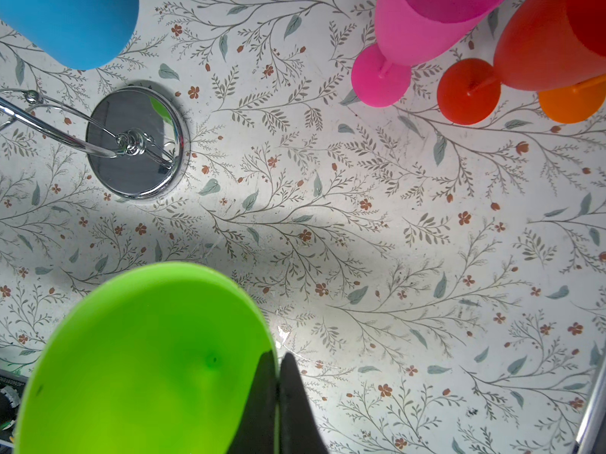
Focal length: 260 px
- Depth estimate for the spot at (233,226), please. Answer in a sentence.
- In this image, the depth of the spot at (233,226) is roughly 359 mm.
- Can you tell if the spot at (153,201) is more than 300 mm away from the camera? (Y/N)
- Y.
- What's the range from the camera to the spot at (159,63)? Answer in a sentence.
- The spot at (159,63) is at a depth of 335 mm.
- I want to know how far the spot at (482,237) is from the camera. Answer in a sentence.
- Seen from the camera, the spot at (482,237) lies at a depth of 362 mm.
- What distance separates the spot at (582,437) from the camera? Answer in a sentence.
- Judging by eye, the spot at (582,437) is 389 mm from the camera.
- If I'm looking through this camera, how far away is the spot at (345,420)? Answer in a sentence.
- From the viewpoint of this photo, the spot at (345,420) is 388 mm away.
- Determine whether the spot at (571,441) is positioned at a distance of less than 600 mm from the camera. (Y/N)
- Y.
